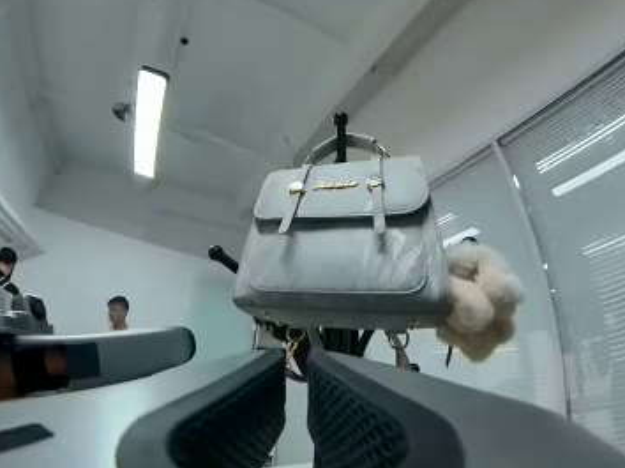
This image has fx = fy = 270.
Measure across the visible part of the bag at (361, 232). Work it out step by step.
Real size: about 18.8 cm
Opposite edges: (250, 228), (440, 235)
Size in pixels = sqrt((440 - 250)^2 + (235 - 228)^2) = 190 px
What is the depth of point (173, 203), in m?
3.42
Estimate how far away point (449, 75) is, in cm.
150.3
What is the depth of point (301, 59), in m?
1.92
